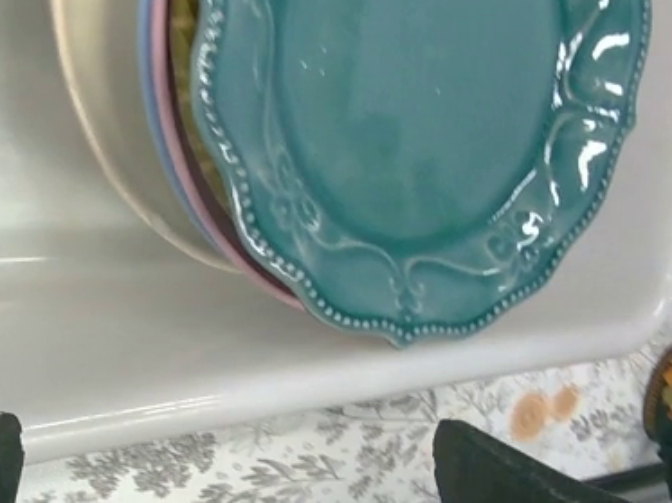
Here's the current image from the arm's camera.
L/R of the teal scalloped plate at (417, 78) w.r.t. gripper: right
